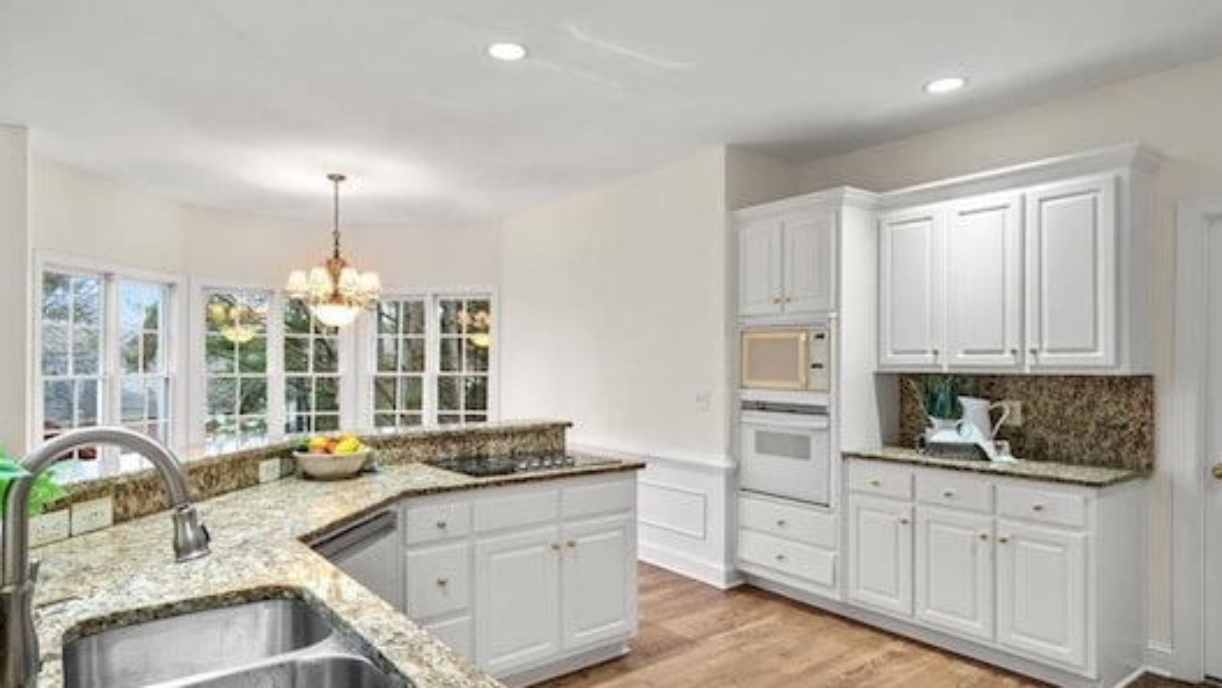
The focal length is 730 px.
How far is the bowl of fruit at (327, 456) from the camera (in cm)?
299.8
